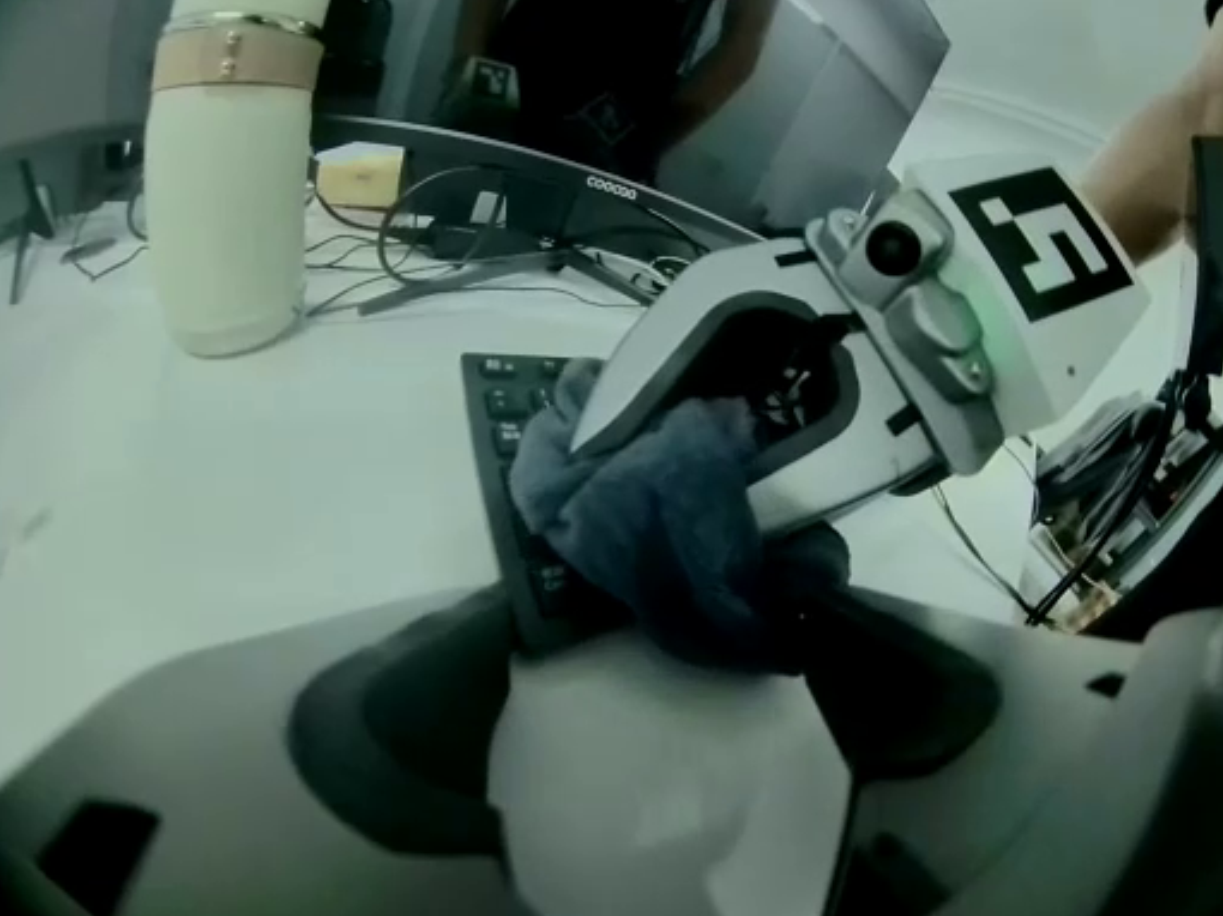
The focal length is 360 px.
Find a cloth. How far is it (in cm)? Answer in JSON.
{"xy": [655, 523], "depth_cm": 10.0}
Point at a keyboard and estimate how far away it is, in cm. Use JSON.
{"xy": [555, 605], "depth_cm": 9.8}
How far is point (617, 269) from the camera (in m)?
0.44
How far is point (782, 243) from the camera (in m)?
0.14
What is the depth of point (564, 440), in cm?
12.0
